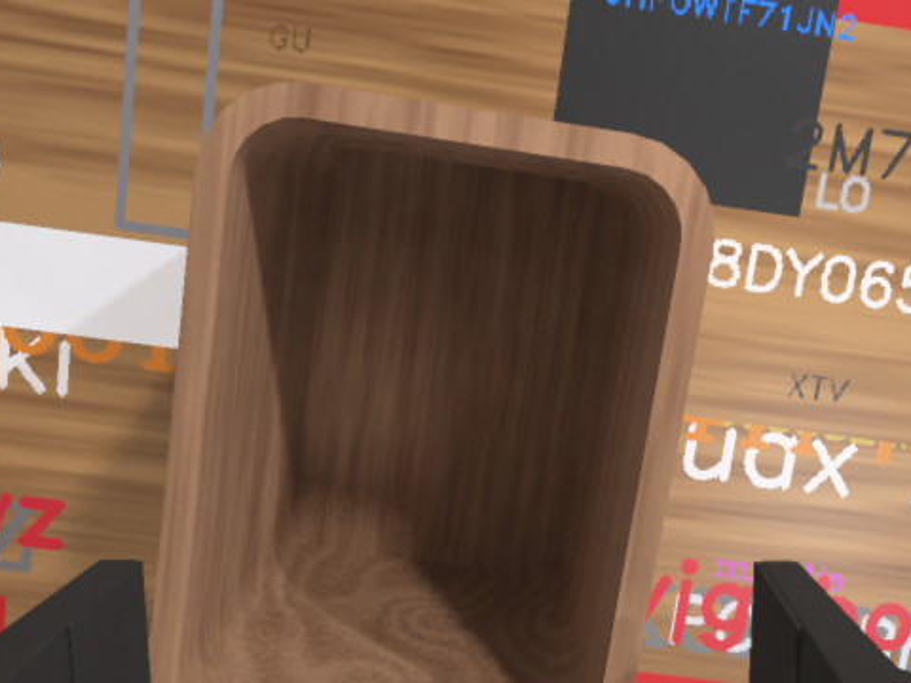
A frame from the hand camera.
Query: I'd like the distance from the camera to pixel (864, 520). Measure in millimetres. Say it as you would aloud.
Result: two hundred ten millimetres
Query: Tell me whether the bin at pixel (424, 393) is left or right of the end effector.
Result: left
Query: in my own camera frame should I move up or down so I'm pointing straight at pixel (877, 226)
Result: up
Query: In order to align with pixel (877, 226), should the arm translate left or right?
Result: right
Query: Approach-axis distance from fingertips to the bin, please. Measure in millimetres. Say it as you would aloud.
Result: eighty-five millimetres
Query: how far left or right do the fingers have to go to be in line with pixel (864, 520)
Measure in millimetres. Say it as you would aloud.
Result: right ninety-two millimetres
